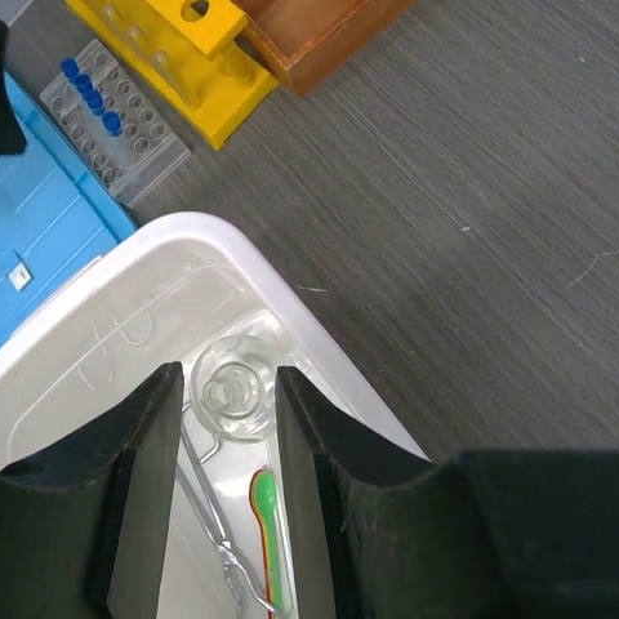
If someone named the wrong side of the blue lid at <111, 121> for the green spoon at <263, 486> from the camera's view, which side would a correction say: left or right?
right
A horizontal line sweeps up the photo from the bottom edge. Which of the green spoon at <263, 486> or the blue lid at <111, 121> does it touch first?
the green spoon
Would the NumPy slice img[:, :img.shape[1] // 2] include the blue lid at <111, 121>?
yes
